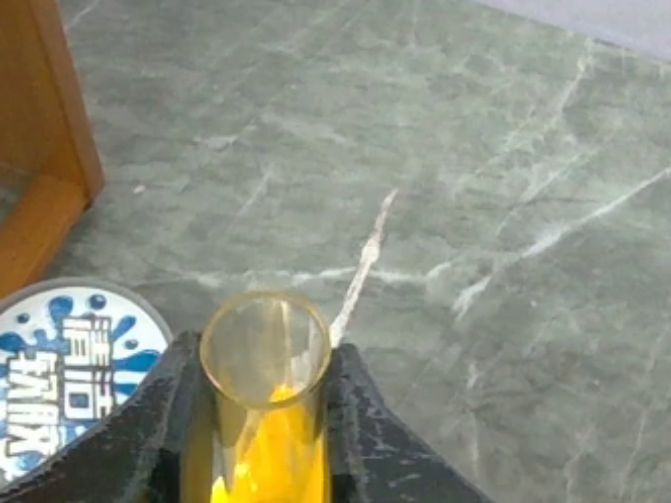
Input: What's the z-distance of the surface at 583,445 from the camera?
Output: 12.4 in
Input: Tell me how far into the scene the surface at 451,425 sits, measured from the camera.
Output: 12.4 in
Input: Please tell me the depth of the surface at 639,271 as seen from the camera.
Output: 13.9 in
Input: Distance of the surface at 504,19 from the lens?
Output: 16.4 in
Input: Distance of the surface at 415,158 relative to the surface at 583,445?
Output: 5.3 in
Input: Give an estimate of the distance between the surface at 451,425 and the surface at 312,106.
Output: 6.0 in
